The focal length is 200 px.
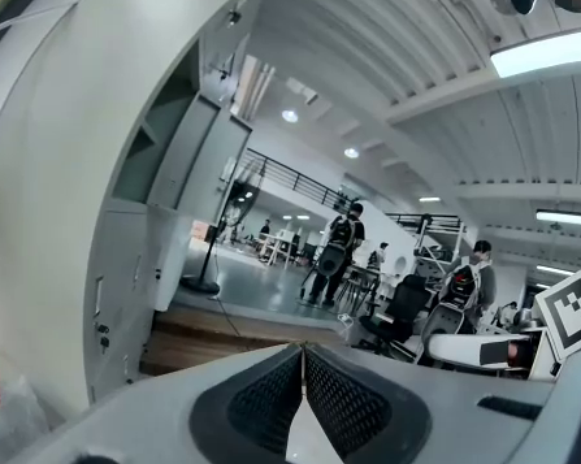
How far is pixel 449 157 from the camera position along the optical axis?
228.9 cm

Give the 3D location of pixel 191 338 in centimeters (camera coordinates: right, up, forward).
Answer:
(-71.6, -75.5, 121.1)

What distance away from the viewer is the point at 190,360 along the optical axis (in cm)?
100.1

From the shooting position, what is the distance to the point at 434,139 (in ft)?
6.866

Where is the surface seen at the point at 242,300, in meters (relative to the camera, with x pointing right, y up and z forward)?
(-0.483, -0.684, 1.857)

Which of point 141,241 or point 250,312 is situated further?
point 250,312

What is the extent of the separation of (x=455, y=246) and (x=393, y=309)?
1.185 metres

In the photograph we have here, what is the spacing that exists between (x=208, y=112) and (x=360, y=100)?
1.932 m

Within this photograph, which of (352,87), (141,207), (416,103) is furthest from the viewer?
(352,87)

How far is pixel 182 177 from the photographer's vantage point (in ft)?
1.979

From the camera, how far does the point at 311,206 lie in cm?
577.2

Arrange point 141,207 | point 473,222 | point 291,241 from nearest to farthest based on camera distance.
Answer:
point 141,207 < point 473,222 < point 291,241

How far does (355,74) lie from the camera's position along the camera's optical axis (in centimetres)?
176.7

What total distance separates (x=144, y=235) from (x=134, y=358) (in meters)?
0.657

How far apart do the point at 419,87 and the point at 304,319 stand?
107.39 inches

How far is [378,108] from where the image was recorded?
195.7 cm

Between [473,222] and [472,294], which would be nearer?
[472,294]

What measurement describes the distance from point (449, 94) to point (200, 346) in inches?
113.99

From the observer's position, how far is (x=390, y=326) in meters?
1.969

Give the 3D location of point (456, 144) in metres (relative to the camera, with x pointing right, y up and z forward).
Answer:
(2.127, 1.168, 1.974)

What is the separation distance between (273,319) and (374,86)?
270.2 cm

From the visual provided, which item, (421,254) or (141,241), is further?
(421,254)

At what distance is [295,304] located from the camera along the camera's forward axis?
2316mm
